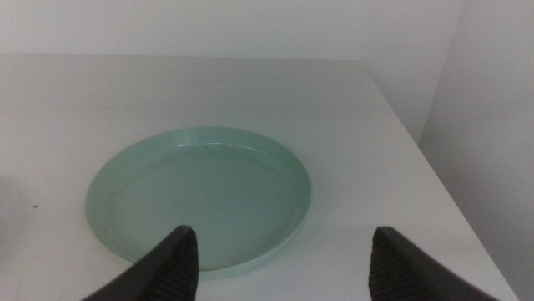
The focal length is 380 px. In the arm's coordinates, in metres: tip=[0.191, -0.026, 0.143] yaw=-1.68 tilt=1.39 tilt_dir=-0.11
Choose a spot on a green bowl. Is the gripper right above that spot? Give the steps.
Green bowl: at (200, 194)
Going straight down, the gripper lands: below the image
Error right in the image ≈ -0.064 m
Error up in the image ≈ 0.188 m
Image right, in the arm's axes = (cos(yaw), sin(yaw)) = (cos(-1.68), sin(-1.68)) = (-0.109, -0.994)
Image up, in the arm's axes = (-sin(yaw), cos(yaw)) = (0.994, -0.109)
Move = error right · image right + error up · image up = -0.064 · (-0.109, -0.994) + 0.188 · (0.994, -0.109) = (0.194, 0.043) m
Goal = tip + move = (0.191, -0.026) + (0.194, 0.043) = (0.385, 0.017) m
Distance to move = √(0.194² + 0.043²) = 0.199 m
Lined up (within 0.02 m)? 0.199 ≥ 0.02, so no
